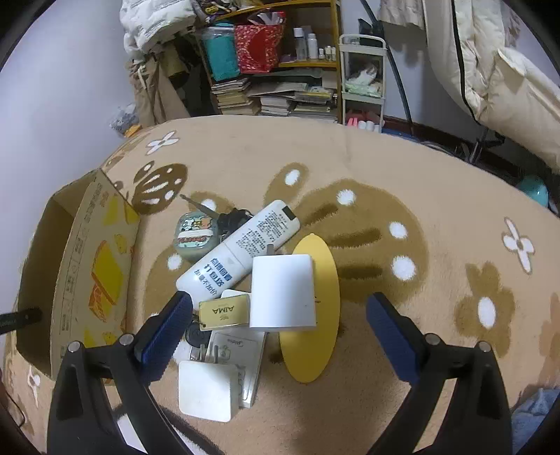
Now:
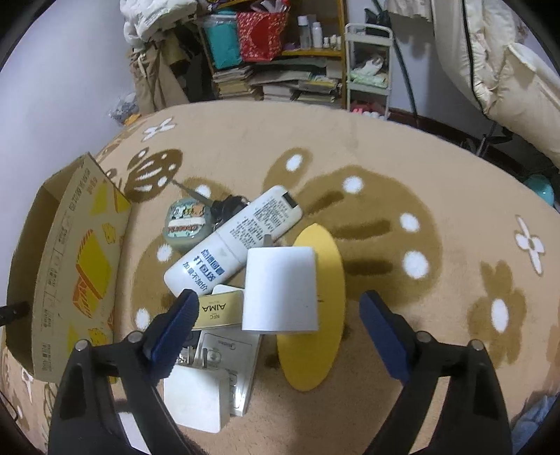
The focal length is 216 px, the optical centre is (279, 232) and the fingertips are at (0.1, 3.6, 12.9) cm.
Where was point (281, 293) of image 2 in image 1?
[284, 295]
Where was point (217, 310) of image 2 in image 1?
[226, 312]
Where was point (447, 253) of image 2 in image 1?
[434, 257]
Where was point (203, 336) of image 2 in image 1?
[214, 335]
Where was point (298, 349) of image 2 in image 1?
[299, 345]
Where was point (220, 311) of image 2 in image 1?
[229, 313]
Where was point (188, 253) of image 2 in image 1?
[198, 261]
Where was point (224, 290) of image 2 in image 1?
[232, 294]
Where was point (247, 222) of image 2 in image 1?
[251, 234]
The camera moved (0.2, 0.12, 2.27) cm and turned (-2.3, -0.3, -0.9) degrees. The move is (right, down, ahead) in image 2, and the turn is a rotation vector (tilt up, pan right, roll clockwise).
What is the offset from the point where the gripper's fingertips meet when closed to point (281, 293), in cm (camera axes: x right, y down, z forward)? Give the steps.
Same point in image 1: (284, 295)
Lens distortion: small
Corrected for the turn = (284, 295) rotated by (2.3, 0.3, 0.9) degrees = (284, 286)
Shift in y = 286 − 293 = -7 px, too small to triangulate
Depth by eye ≈ 13.6 cm
Right of the camera = (x − centre x) × depth / focal length = (281 − 279) × 13.6 / 216 = 0.1 cm
Down from the camera = (y − centre y) × depth / focal length = (293 − 232) × 13.6 / 216 = 3.8 cm
From the fingertips = (right, down, depth) − fingertips = (0.1, 3.8, 13.6) − (0.1, 3.6, 12.9) = (0.0, 0.2, 0.7) cm
Between the fingers? maybe
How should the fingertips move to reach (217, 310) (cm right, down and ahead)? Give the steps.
Same point in image 1: (226, 312)
Lens distortion: small
Corrected for the turn = (226, 312) rotated by (2.3, 0.3, 0.9) degrees = (227, 301)
Shift in x = 227 − 217 = 10 px
Pixels from centre = 227 − 279 = -52 px
Depth = (focal length × move right − pixels from centre × move ahead) / shift = (216 × 0.2 − (-52) × 2.27) / 10 = (43.2 − (-118.04)) / 10 = 161.24 / 10 = 16.1 cm
Right of the camera ≈ -5.0 cm
Down from the camera ≈ 6.3 cm
From the fingertips = (right, down, depth) − fingertips = (-5.0, 6.3, 16.1) − (0.1, 3.6, 12.9) = (-5.1, 2.7, 3.2) cm
Between the fingers? no
